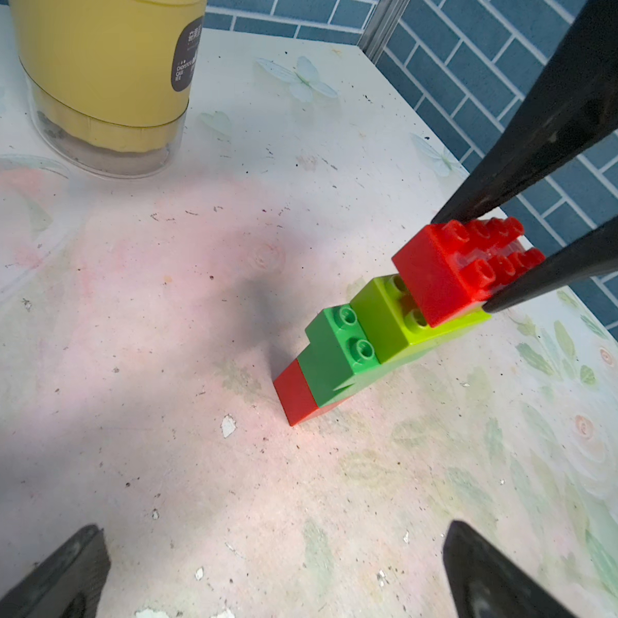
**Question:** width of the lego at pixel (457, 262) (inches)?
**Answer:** about 1.1in

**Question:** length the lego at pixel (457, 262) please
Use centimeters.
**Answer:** about 4.6cm

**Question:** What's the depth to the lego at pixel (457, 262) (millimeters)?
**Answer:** about 116mm

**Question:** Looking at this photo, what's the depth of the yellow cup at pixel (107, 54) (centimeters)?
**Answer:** about 19.1cm

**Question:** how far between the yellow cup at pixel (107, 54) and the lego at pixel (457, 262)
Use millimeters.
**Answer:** about 210mm

